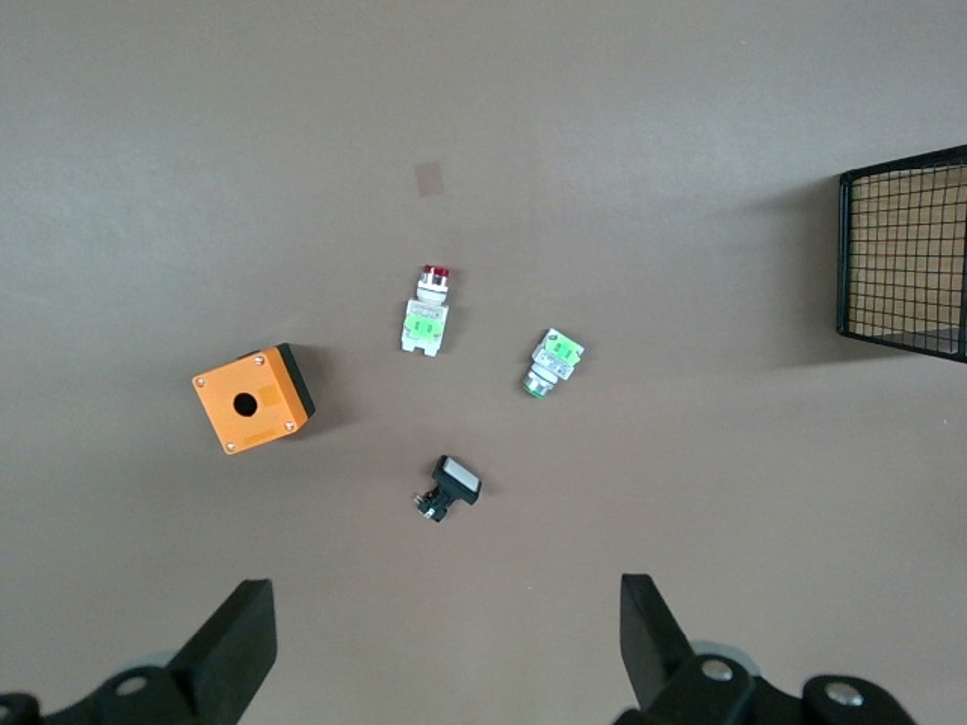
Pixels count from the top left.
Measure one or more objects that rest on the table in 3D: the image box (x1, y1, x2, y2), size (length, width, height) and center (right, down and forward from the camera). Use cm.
- orange box: [192, 343, 314, 455]; [8.0, 7.8, 6.3]; [-20.7, 3.0, 55.1] cm

